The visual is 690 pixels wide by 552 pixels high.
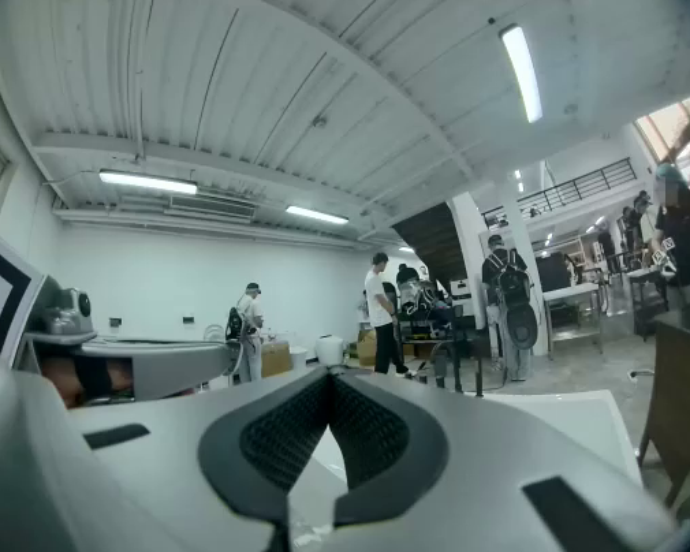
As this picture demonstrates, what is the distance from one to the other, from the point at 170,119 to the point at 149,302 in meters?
2.611

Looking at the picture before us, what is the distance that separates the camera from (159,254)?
2572mm

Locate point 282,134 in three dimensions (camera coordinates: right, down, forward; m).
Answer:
(-0.645, -1.494, 1.843)

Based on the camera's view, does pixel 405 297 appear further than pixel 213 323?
Yes

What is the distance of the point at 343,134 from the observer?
199.7 cm

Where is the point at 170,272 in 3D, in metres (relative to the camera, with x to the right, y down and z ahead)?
(-2.786, -0.027, 2.657)

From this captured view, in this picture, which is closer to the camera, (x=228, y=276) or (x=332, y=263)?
(x=228, y=276)

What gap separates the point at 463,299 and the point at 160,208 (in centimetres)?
549.9

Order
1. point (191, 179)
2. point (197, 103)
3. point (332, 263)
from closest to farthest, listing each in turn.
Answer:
point (197, 103) < point (191, 179) < point (332, 263)

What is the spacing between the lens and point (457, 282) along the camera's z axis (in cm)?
395.5

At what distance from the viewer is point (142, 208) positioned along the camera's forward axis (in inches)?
83.36

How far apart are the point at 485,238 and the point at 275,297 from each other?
4.638m

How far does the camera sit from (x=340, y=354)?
3.901 meters

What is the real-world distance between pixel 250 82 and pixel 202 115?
0.582 meters

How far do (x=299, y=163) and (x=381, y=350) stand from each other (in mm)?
2602

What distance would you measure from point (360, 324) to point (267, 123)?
14.736 feet

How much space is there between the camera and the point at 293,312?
3.967 meters

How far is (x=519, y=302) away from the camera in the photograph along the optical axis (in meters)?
1.785

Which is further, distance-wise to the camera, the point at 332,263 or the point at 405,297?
the point at 332,263

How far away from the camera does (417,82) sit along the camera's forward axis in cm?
140.5

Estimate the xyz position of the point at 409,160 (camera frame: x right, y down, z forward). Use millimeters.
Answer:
(915, -1592, 2590)

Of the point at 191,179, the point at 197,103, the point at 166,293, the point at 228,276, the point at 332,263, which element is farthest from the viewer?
the point at 332,263

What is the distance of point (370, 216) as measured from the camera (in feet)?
14.050
